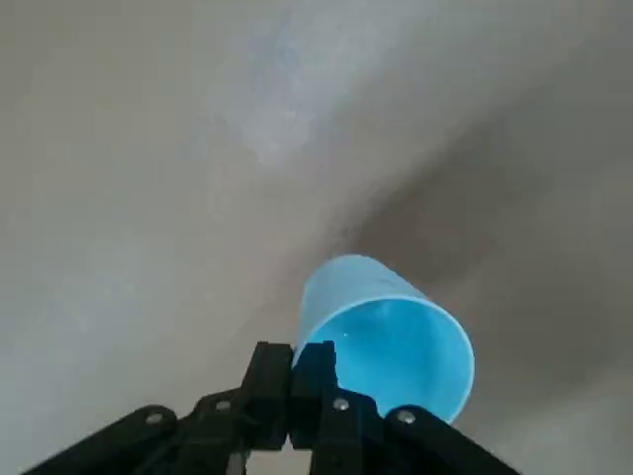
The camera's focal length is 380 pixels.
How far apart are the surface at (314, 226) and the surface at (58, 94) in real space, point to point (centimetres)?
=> 21.4 cm.
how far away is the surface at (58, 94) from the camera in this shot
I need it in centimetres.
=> 28.2 cm.
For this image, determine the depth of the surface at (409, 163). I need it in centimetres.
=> 27.1 cm.
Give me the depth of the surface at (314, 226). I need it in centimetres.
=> 29.5 cm.
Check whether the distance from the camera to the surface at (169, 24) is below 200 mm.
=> No.
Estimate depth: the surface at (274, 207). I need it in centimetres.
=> 29.3 cm.
